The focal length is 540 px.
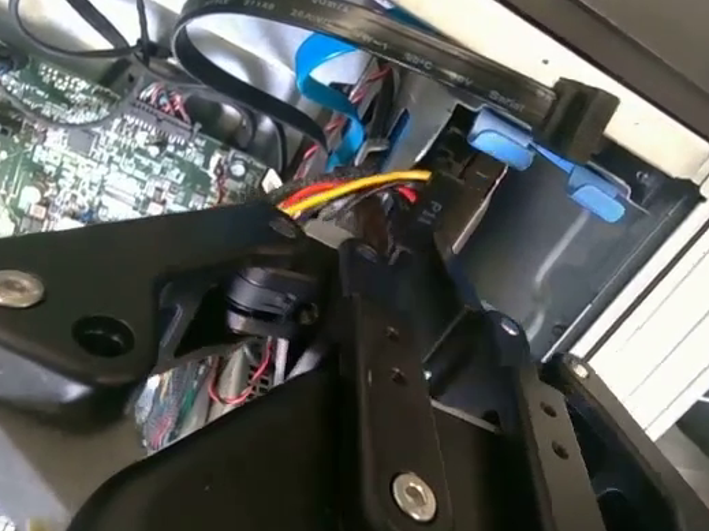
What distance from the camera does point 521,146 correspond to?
130mm

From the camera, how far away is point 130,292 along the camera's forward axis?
0.251 ft

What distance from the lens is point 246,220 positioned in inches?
4.21

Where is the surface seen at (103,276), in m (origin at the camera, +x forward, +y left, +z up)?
(0.077, 0.035, -0.002)

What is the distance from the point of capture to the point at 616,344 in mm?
390

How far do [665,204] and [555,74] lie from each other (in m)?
0.055

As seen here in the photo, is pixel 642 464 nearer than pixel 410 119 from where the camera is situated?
Yes

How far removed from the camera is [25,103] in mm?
255

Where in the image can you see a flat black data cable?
(350, 27)

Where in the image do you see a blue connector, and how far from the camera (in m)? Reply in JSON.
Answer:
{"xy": [503, 142], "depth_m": 0.130}

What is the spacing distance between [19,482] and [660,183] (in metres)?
0.149

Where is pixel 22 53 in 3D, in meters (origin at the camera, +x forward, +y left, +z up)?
(0.244, 0.149, 0.095)

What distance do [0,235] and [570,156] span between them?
0.296 metres

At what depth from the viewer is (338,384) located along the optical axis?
3.39 inches

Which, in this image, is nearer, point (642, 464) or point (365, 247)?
point (642, 464)

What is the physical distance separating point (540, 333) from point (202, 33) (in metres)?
0.202

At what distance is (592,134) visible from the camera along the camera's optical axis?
0.099 m

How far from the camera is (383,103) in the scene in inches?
7.22

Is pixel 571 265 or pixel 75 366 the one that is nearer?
pixel 75 366
